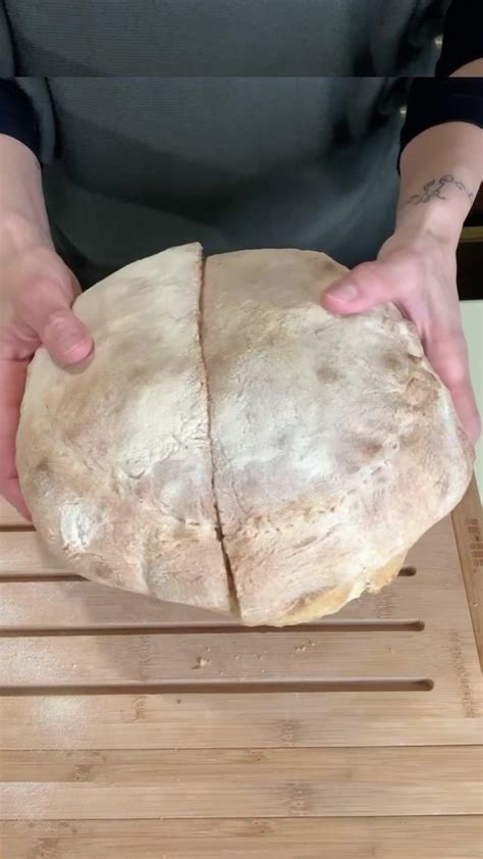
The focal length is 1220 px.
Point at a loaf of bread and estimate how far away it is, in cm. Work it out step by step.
Position in the image: (237, 438)
Edges: (20, 419), (470, 459)
Size in the image = √((470 − 20)² + (459 − 419)²) = 452 px
Physical size ≈ 30.0 cm
Depth = focal length × physical size ÷ size in the image = 1220 × 30.0 ÷ 452 = 81.0 cm
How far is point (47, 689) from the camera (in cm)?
94.9
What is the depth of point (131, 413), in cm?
80.1
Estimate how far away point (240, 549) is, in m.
0.796
